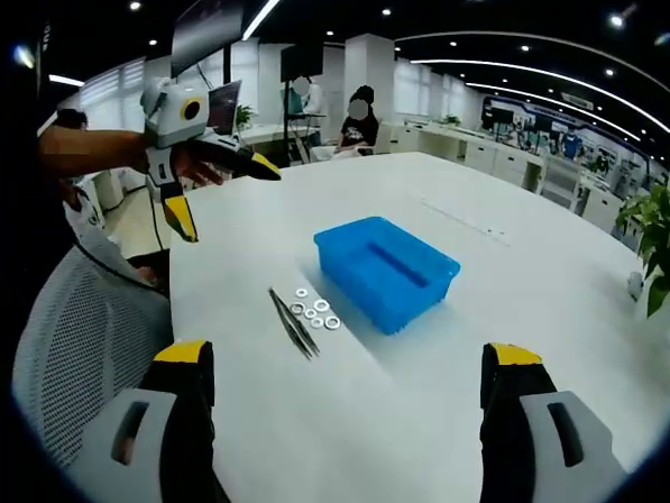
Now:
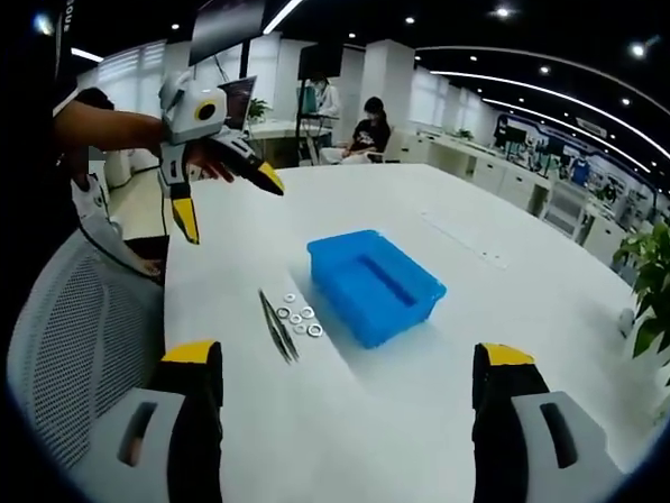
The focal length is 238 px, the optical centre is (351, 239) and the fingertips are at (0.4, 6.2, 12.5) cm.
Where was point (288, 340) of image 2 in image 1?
[305, 336]
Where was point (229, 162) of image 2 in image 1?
[219, 160]
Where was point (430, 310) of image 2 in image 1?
[446, 289]
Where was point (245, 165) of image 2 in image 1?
[236, 159]
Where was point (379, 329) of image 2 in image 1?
[397, 314]
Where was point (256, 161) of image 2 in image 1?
[247, 152]
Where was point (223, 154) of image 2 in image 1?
[212, 153]
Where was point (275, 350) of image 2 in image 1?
[293, 347]
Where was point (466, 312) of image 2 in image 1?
[479, 288]
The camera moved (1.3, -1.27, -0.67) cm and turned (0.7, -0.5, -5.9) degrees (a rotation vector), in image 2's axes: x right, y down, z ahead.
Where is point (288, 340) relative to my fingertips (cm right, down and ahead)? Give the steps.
Same point in image 1: (305, 336)
Lens distortion: small
With the camera's turn undone = (305, 336) rotated by (-0.7, 0.5, 5.9) degrees = (297, 334)
Shift in x = 297 - 288 = 9 px, too small to triangulate
Estimated depth ~ 24.8 cm
Right of the camera ~ -7.2 cm
Down from the camera ~ 11.6 cm
Offset = (right, down, depth) - fingertips = (-7.2, 11.6, 24.8) - (0.4, 6.2, 12.5) = (-7.6, 5.4, 12.3) cm
Is that point where the fingertips would close? no
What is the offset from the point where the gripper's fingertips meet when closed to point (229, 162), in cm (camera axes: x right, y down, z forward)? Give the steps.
Same point in image 1: (219, 160)
Lens distortion: too large to triangulate
Estimated depth ~ 25.9 cm
Right of the camera ~ -15.3 cm
Down from the camera ~ -9.7 cm
Offset = (right, down, depth) - fingertips = (-15.3, -9.7, 25.9) - (0.4, 6.2, 12.5) = (-15.7, -15.9, 13.4) cm
Is that point where the fingertips would close? no
